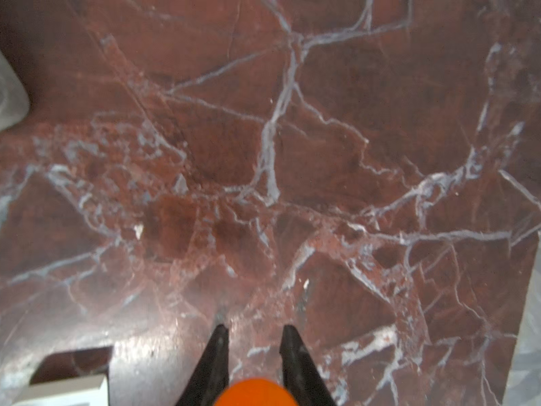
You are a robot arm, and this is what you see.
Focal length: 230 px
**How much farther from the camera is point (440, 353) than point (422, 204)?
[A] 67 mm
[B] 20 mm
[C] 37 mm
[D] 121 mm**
C

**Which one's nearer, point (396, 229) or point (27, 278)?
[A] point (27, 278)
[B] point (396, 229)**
A

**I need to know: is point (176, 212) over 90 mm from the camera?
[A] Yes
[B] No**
A

